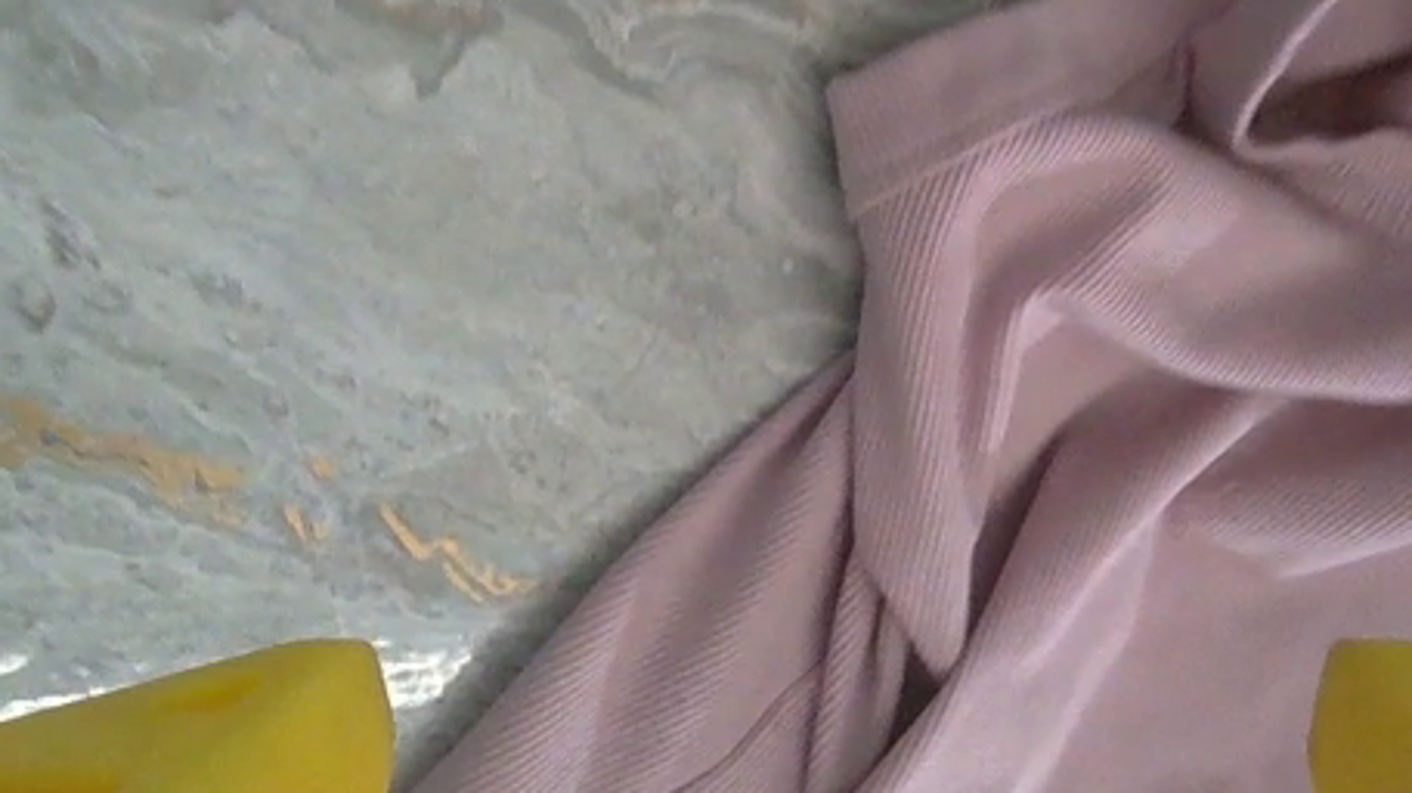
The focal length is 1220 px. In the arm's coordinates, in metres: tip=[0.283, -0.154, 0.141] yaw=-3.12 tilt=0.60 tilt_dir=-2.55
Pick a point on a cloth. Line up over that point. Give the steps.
Cloth: pixel (1336, 264)
Going straight down, the gripper lands at: (467, 373)
Error right in the image ≈ 0.156 m
Error up in the image ≈ 0.014 m
Image right, in the arm's axes = (cos(yaw), sin(yaw)) = (cos(-3.12), sin(-3.12)) = (-1.000, -0.022)
Image up, in the arm's axes = (-sin(yaw), cos(yaw)) = (0.022, -1.000)
Move = error right × image right + error up × image up = 0.156 × (-1.000, -0.022) + 0.014 × (0.022, -1.000) = (-0.156, -0.017) m
Target = tip + move = (0.283, -0.154) + (-0.156, -0.017) = (0.127, -0.171) m
Distance to move = √((-0.156)² + (-0.017)²) = 0.157 m
Already lined up (within 0.02 m)? 0.157 ≥ 0.02, so no
